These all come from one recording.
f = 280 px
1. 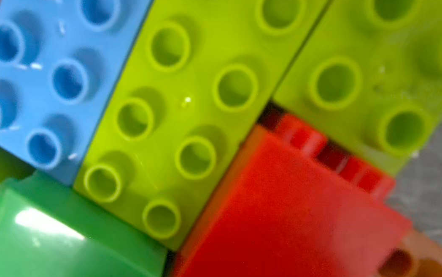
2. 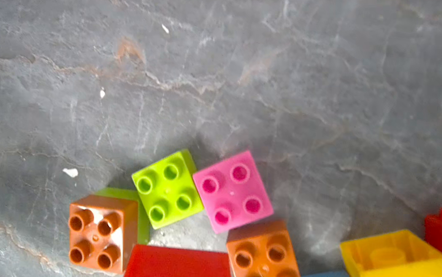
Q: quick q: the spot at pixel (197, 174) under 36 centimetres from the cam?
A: Yes.
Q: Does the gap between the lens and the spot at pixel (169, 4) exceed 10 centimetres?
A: Yes.
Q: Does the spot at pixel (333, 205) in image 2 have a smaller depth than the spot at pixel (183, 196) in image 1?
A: No.
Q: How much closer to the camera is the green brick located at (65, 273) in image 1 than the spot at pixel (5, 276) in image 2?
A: 12.9 centimetres.
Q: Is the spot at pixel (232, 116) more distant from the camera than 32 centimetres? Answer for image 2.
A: No.
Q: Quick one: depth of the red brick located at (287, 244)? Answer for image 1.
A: Approximately 5.7 centimetres.
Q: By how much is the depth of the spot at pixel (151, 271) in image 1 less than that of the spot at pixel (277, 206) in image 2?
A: 10.5 centimetres.
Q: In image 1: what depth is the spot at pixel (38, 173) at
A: Approximately 6.3 centimetres.
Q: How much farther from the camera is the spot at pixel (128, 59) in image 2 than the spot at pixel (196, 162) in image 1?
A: 10.5 centimetres.
